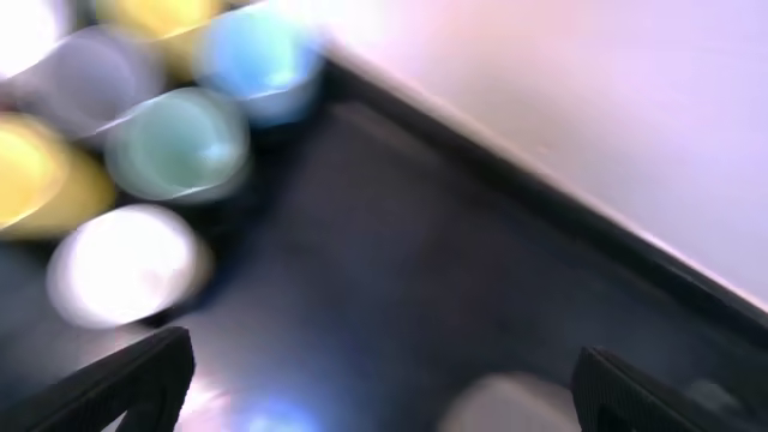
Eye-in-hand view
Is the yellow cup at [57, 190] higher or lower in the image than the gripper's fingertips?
higher
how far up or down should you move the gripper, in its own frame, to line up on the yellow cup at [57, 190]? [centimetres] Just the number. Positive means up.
-2.8
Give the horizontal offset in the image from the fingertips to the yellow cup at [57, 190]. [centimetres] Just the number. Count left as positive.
21.8
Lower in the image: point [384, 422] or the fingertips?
point [384, 422]
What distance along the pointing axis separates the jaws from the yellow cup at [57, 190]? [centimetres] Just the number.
16.3
